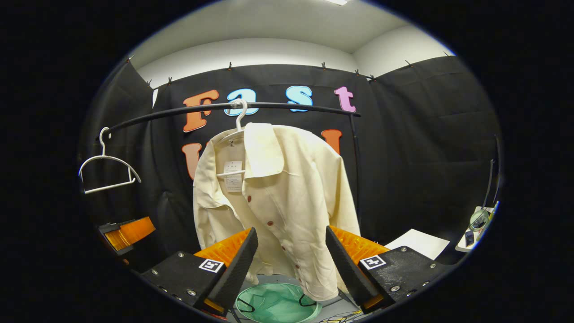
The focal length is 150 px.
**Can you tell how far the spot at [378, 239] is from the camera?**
I'd say 110.7 cm.

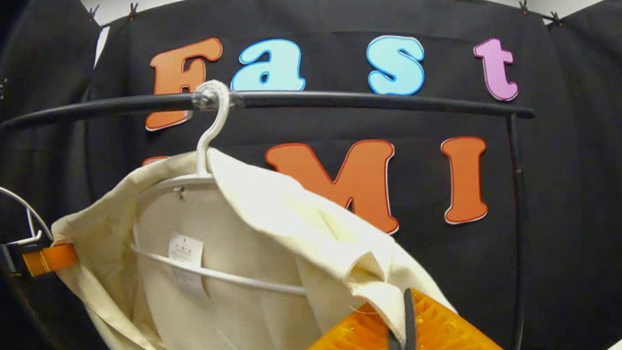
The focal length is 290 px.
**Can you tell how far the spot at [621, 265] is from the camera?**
I'd say 52.7 cm.

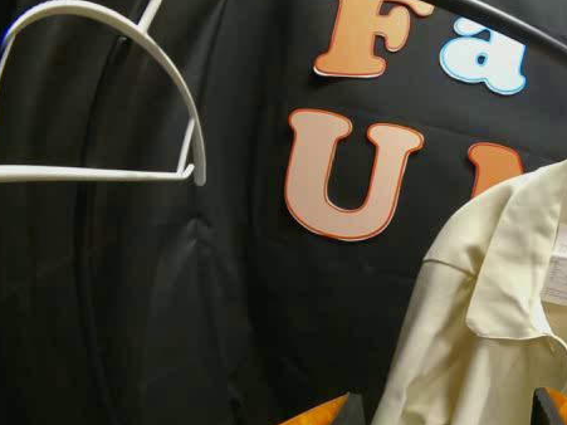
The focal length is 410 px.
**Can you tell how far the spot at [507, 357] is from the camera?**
I'd say 29.2 cm.

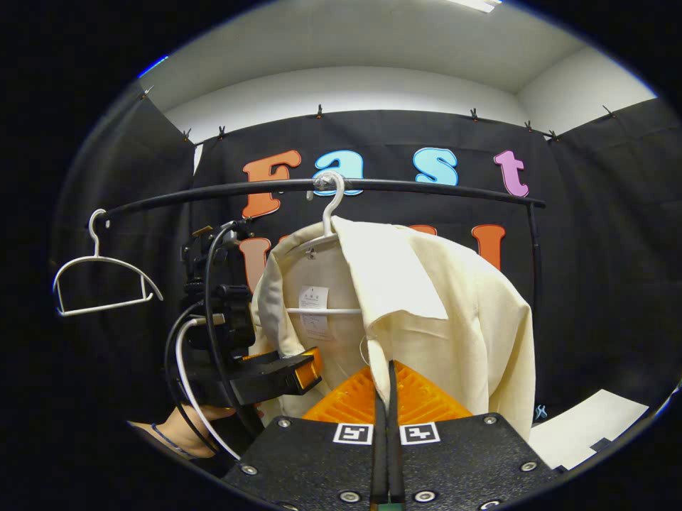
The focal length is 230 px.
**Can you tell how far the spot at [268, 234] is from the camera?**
I'd say 93.9 cm.

